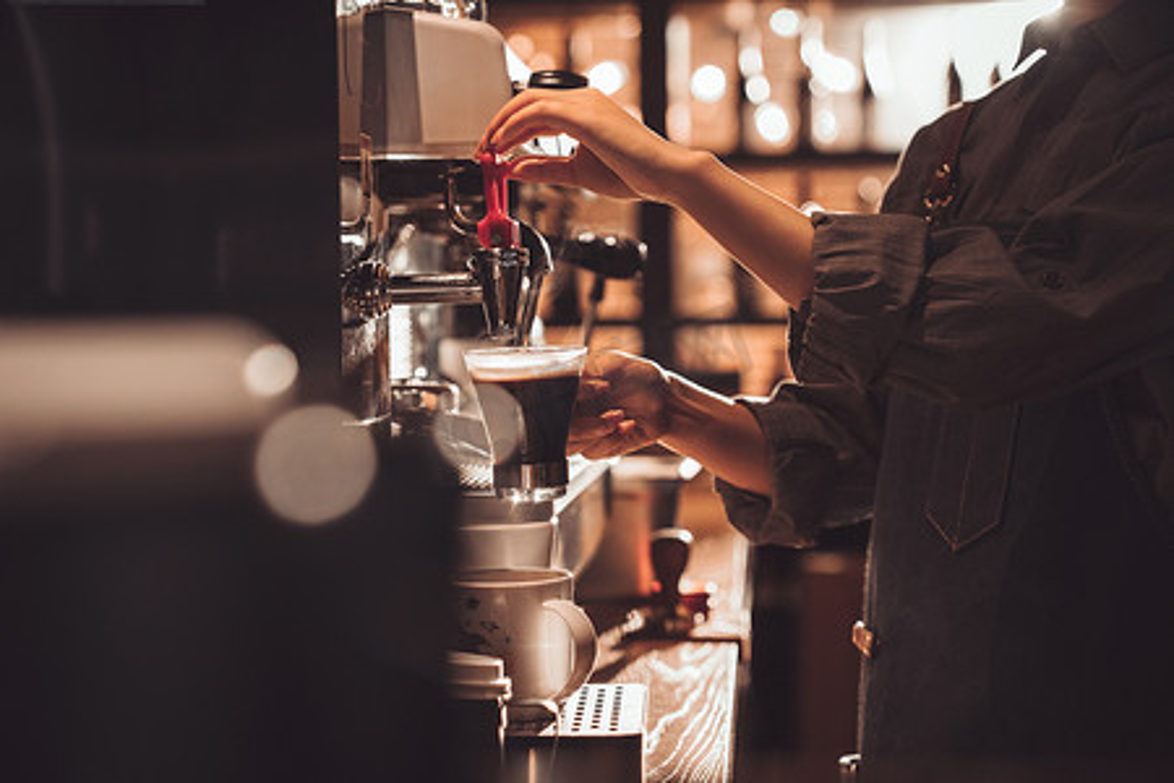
Work out how far the apron pocket at pixel 971,471 is from the glass coffee cup at pixel 528,413. Roughly is fine.
0.4m

Which has the larger distance to the camera, the glass coffee cup or the apron pocket?
The apron pocket

what length is the glass coffee cup
Roughly is fine.
0.1m

